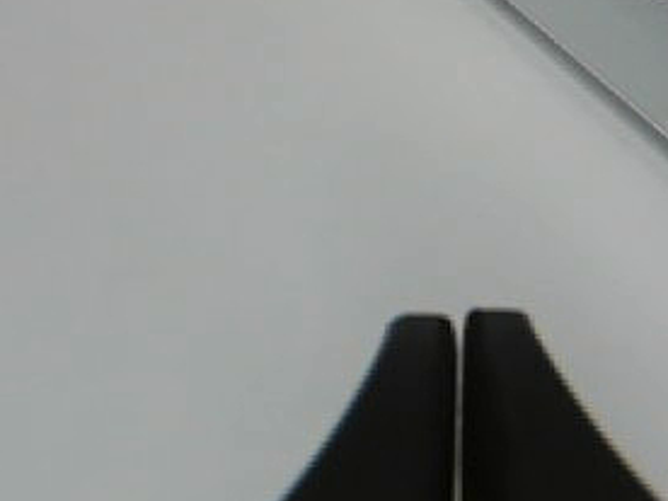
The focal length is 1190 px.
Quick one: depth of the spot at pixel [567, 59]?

Looking through the camera, the spot at pixel [567, 59] is about 0.474 meters away.

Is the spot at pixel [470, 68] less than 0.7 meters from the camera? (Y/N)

Y

